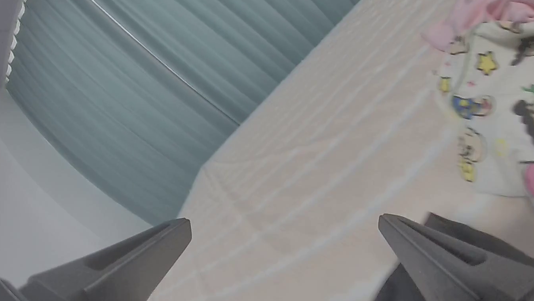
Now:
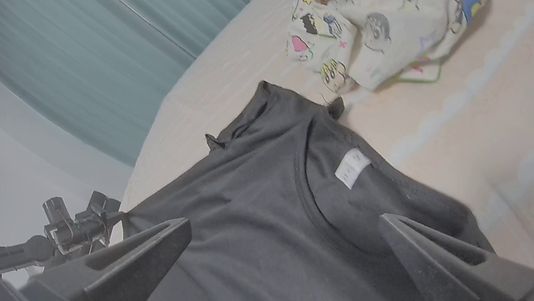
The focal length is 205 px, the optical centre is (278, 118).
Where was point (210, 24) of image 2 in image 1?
[256, 88]
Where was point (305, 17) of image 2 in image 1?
[520, 110]
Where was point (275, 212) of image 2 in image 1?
out of view
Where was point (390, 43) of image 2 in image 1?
out of view
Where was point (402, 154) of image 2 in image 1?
out of view
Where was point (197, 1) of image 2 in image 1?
[241, 62]
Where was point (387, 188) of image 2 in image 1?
out of view
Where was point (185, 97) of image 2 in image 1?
[231, 185]
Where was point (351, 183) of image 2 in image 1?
out of view
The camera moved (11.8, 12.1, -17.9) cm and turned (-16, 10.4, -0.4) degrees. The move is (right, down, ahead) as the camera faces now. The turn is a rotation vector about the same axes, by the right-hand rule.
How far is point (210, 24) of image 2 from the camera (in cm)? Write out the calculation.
Same point in image 1: (256, 88)
Lens distortion: too large to triangulate
Estimated depth: about 146.8 cm
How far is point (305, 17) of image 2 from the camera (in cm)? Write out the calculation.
Same point in image 1: (520, 110)
Lens distortion: too large to triangulate
Estimated depth: about 29.7 cm
